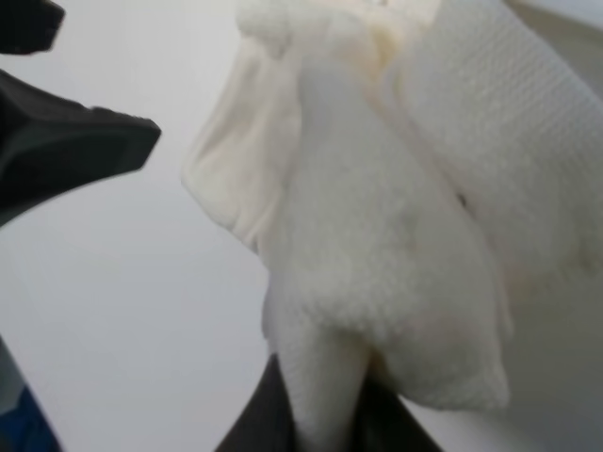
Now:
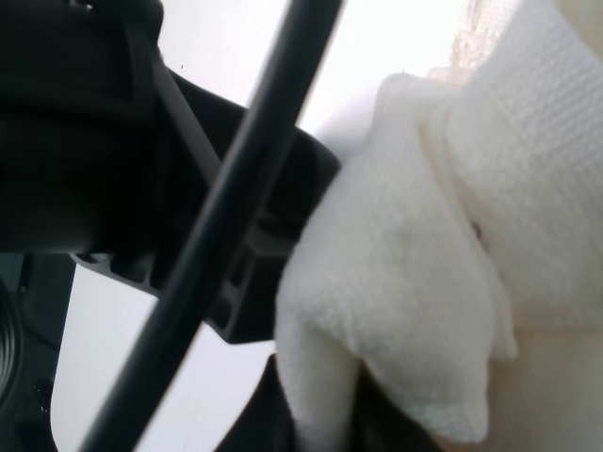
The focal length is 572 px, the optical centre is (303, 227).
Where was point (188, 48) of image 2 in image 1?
out of view
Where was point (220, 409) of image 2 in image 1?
[105, 212]
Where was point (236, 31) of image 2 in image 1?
out of view
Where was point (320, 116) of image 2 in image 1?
out of view
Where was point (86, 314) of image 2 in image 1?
out of view
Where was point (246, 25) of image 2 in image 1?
out of view
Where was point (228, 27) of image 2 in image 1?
out of view
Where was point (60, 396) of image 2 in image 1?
out of view
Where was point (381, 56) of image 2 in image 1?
out of view
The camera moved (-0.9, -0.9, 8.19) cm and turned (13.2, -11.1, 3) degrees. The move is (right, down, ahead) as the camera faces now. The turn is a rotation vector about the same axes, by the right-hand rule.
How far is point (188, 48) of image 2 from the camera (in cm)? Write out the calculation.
Same point in image 1: out of view, so can't triangulate
Depth by eye ~ 31.8 cm
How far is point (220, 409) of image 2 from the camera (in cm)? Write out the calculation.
Same point in image 1: (105, 212)
Lens distortion: small
With the camera's turn undone = (105, 212) rotated by (-13.2, 11.1, -3) degrees = (223, 351)
Disparity in y = 351 - 409 = -58 px
Pixels from centre = 351 - 227 = 124 px
Depth = (focal length * move down - pixels from centre * move ahead) / disparity = (572 * (-0.9) - 124 * 8.19) / (-58) = (-514.8 - 1015.56) / (-58) = -1530.36 / (-58) = 26.4 cm
